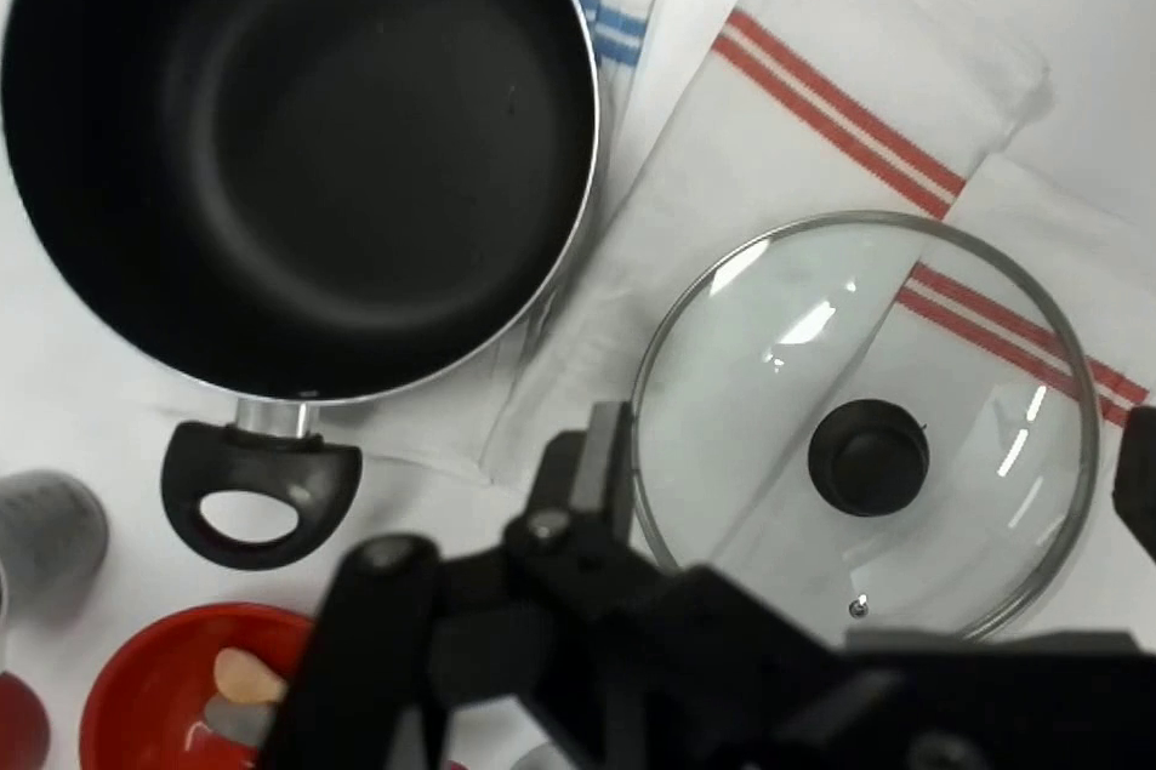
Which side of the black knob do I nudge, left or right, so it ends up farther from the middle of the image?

left

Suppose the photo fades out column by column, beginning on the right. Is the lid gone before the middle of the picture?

yes

